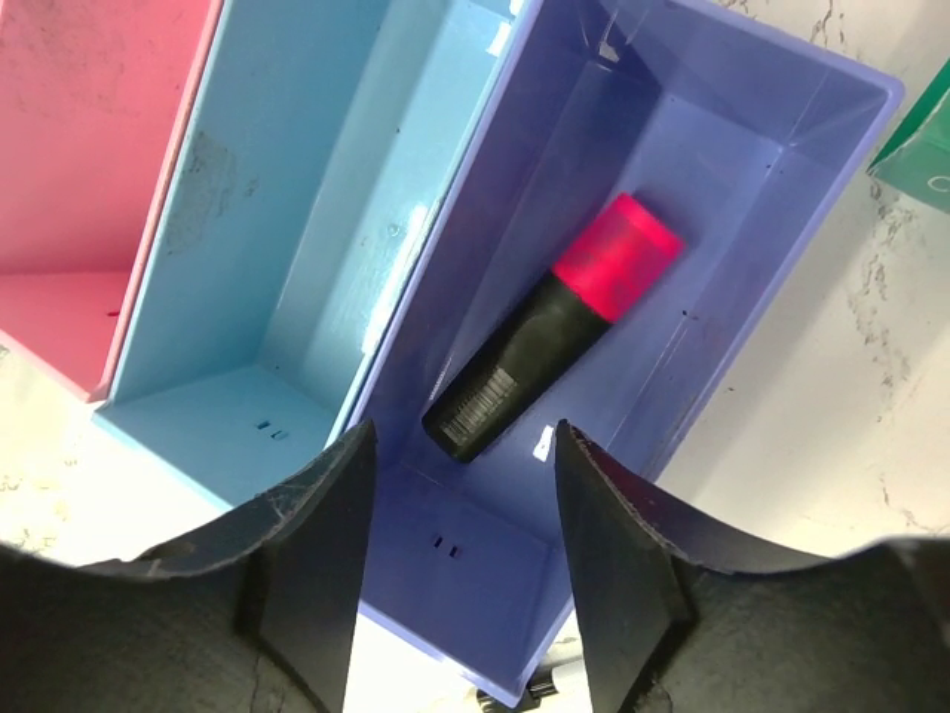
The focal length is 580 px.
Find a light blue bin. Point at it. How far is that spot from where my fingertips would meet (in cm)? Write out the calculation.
Where the fingertips would meet: pixel (464, 439), depth ≈ 14.9 cm
Light blue bin: pixel (324, 282), depth ≈ 22.7 cm
Ahead = object depth − fingertip depth = 22.7 − 14.9 = 7.8 cm
Right of the fingertips ≈ -5.6 cm
Down from the fingertips ≈ -5.0 cm
Distance = √(ahead² + right² + down²) = √(7.8² + (-5.6)² + (-5.0)²) = 10.8 cm
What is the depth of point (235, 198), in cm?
18.0
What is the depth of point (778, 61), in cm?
11.9
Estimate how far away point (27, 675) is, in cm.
3.7
